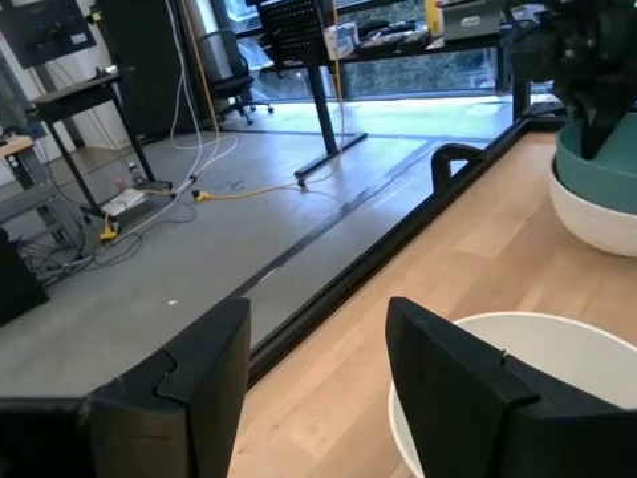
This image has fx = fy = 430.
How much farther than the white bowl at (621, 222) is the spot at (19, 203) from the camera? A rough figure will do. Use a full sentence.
The spot at (19, 203) is farther from the camera than the white bowl at (621, 222) by 2.1 m.
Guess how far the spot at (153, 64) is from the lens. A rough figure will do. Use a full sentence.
The camera is separated from the spot at (153, 64) by 3.9 m.
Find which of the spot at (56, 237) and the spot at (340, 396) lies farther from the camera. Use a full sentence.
Between the spot at (56, 237) and the spot at (340, 396), the greater distance from the camera belongs to the spot at (56, 237).
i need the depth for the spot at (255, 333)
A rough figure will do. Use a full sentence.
From the look of it, the spot at (255, 333) is 1.8 m from the camera.
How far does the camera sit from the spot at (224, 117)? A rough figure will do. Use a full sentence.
The spot at (224, 117) appears at a camera distance of 4.7 m.
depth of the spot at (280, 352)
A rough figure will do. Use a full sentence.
Looking through the camera, the spot at (280, 352) is about 0.4 m away.
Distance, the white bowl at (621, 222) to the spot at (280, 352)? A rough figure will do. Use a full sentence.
Taking depth into account, the white bowl at (621, 222) and the spot at (280, 352) are 0.3 m apart.
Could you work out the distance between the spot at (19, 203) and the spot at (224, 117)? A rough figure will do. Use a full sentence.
As the crow flies, the spot at (19, 203) to the spot at (224, 117) is 2.7 m.
